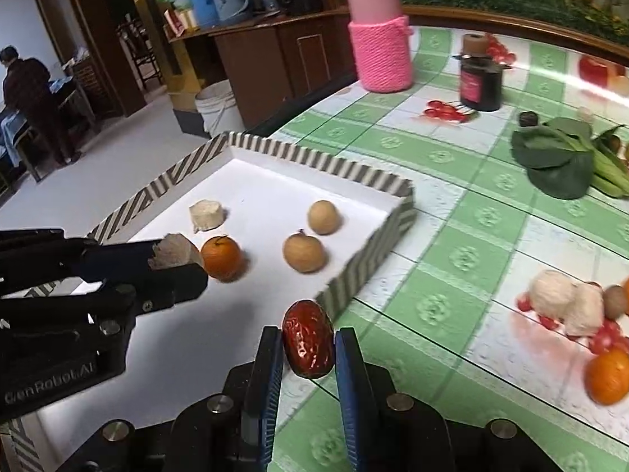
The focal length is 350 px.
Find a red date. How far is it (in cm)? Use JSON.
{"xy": [308, 338], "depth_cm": 11.7}
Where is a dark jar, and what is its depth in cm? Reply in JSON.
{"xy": [481, 84], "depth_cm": 33.2}
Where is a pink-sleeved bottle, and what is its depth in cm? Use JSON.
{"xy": [377, 36], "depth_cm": 36.5}
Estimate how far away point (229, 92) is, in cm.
172.0
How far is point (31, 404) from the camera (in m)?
0.07
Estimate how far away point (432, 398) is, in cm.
16.5
